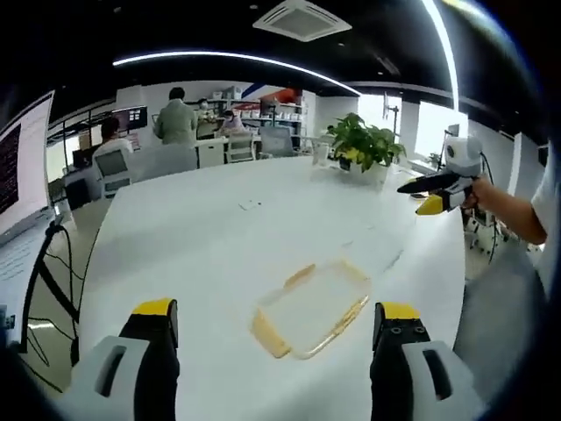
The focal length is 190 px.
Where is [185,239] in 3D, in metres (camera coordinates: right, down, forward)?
(-0.205, 0.048, 0.374)

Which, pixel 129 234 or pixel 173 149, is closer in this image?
pixel 129 234

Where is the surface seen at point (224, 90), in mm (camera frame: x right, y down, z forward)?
(-1633, -3905, 4588)

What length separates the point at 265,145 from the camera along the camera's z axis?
7.400ft

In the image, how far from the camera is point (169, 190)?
0.648 meters

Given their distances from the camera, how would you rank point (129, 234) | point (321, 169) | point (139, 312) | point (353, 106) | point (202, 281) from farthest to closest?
point (353, 106), point (321, 169), point (129, 234), point (202, 281), point (139, 312)

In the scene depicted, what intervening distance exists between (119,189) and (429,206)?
115.5cm

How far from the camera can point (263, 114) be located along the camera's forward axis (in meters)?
4.106

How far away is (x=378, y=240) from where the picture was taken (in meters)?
0.393

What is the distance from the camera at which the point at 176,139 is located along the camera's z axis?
199.2 cm

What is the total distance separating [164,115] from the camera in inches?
70.66

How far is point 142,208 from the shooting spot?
0.505 m

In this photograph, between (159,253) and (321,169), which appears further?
(321,169)

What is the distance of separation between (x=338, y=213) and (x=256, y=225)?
239 mm

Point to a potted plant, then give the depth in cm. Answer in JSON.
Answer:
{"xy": [360, 145], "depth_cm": 74.7}

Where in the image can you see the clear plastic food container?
[314, 307]

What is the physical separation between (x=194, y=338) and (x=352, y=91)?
20.140ft

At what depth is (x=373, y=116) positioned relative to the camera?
13.187ft

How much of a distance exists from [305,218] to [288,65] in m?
4.917
